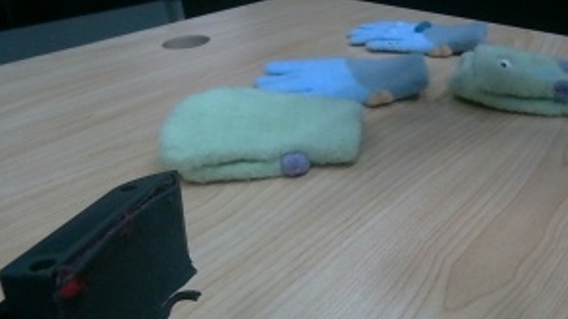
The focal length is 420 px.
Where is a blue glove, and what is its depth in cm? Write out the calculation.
Location: (371, 82)
Edges: (255, 85), (427, 78)
Span in pixels = sqrt((427 - 255)^2 + (85 - 78)^2) = 172 px
Real span: about 13.1 cm
Distance from the camera = focal length * real span / span in pixels = 420 * 13.1 / 172 = 32.0 cm
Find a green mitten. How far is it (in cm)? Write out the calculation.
Location: (242, 132)
Edges: (161, 139), (362, 125)
Span in pixels = sqrt((362 - 161)^2 + (139 - 125)^2) = 201 px
Real span: about 10.9 cm
Distance from the camera = focal length * real span / span in pixels = 420 * 10.9 / 201 = 22.8 cm
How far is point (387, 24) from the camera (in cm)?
44.0
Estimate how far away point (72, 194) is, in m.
0.223
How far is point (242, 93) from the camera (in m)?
0.255
